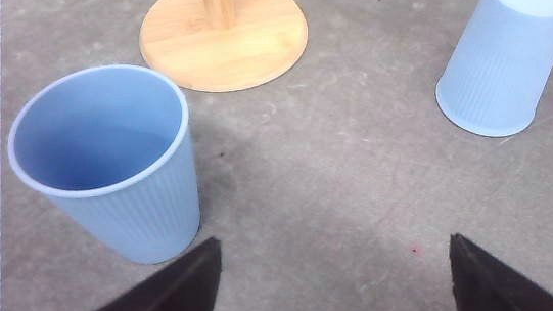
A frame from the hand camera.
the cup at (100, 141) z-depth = 27.7 centimetres
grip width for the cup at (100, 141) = 10.8 centimetres
